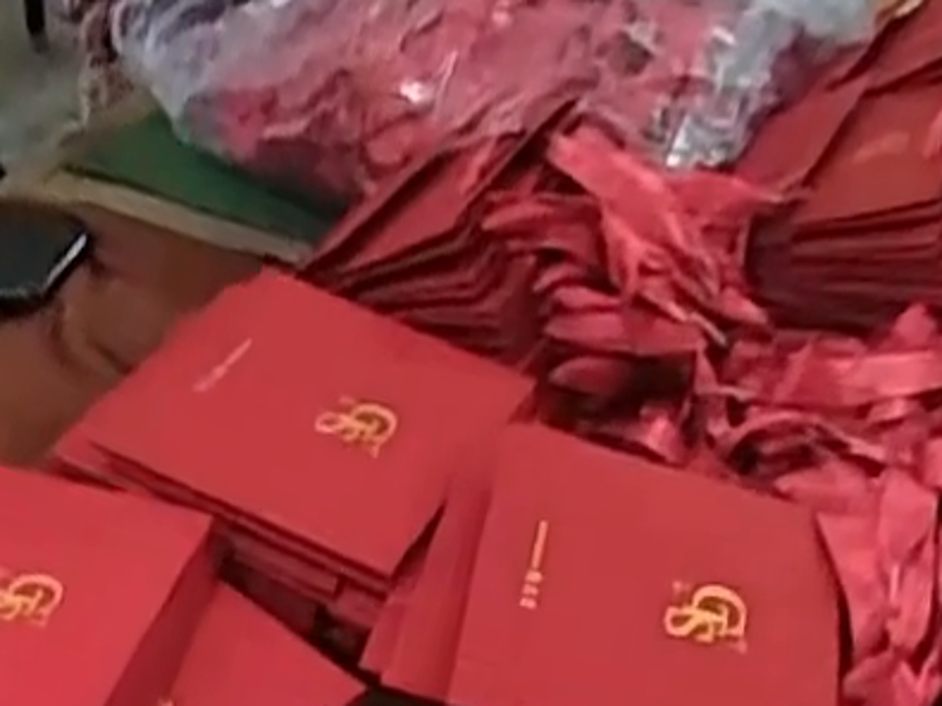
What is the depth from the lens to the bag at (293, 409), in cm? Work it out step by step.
Edges: (61, 454), (528, 382)
Physical span across the view ~ 19.9 cm
Span in pixels = sqrt((528 - 61)**2 + (454 - 382)**2) = 473 px
Focal length ~ 1600 px
Distance from the camera = focal length * physical span / span in pixels = 1600 * 19.9 / 473 = 67.3 cm
